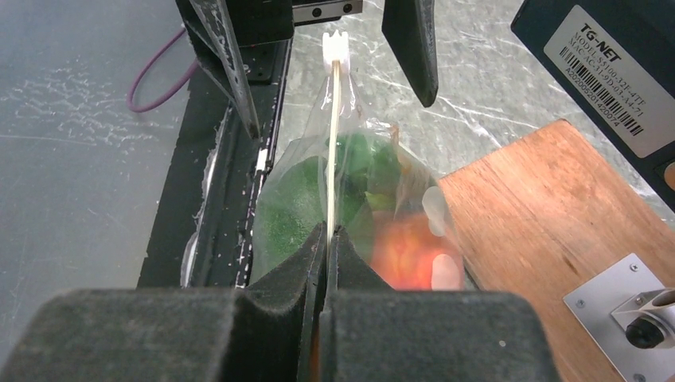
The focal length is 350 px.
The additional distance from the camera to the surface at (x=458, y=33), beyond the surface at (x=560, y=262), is 155 millimeters.
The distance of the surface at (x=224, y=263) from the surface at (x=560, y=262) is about 359 millimeters.
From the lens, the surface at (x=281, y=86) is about 475 millimeters away.
